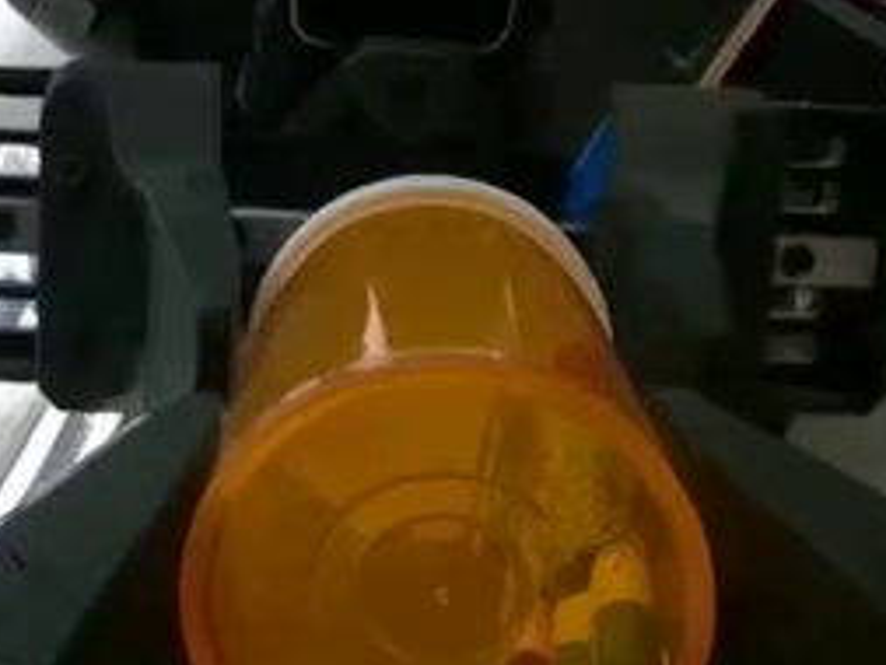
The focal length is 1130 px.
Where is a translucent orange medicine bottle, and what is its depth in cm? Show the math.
Location: (443, 554)
Endpoints: (223, 452), (713, 585)
Span in pixels = √((713 − 223)² + (585 − 452)²) = 508 px
True span ≈ 3.6 cm
Depth = focal length × true span / span in pixels = 1130 × 3.6 / 508 = 8.0 cm
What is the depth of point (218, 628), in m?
0.081
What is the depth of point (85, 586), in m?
0.067
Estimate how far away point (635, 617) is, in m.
0.079
